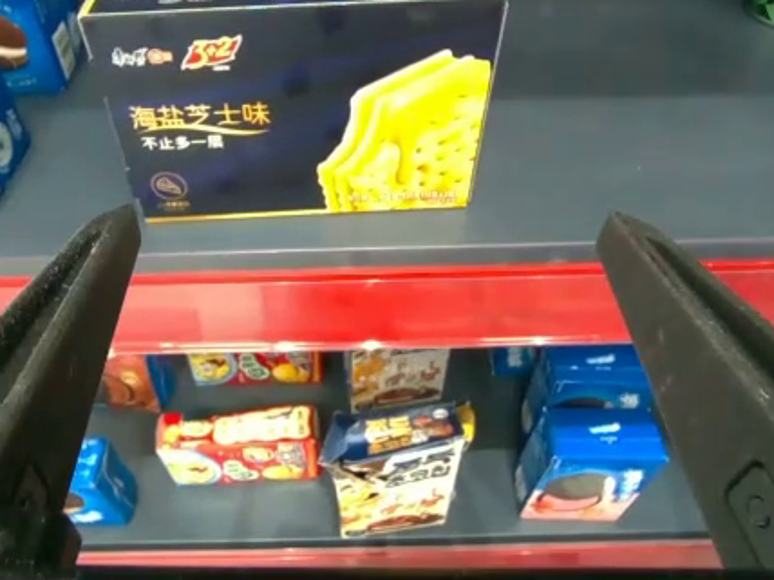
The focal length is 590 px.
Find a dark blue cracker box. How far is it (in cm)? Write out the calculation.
Pixel: (306, 102)
Endpoints: (105, 99), (492, 83)
Size in the image = √((492 - 105)² + (99 - 83)²) = 387 px
Actual size ≈ 16.3 cm
Depth = focal length × actual size / size in the image = 590 × 16.3 / 387 = 24.9 cm
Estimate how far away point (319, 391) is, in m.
0.682
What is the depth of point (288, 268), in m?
0.283
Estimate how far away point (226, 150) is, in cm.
26.9
